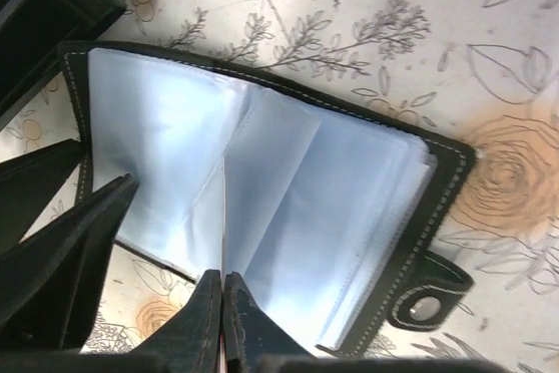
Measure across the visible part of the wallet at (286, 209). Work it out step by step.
Real size: about 17.3 cm
Edges: (80, 134), (469, 276)
Size in the image = sqrt((469 - 80)^2 + (276 - 134)^2) = 414 px
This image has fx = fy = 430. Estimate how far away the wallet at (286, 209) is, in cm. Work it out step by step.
Depth = focal length * real size / size in the image = 430 * 17.3 / 414 = 18.0 cm
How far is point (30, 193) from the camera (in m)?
0.186
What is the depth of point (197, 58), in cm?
17.2
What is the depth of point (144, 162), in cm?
19.2
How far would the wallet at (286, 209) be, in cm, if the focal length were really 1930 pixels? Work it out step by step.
Depth = focal length * real size / size in the image = 1930 * 17.3 / 414 = 80.6 cm
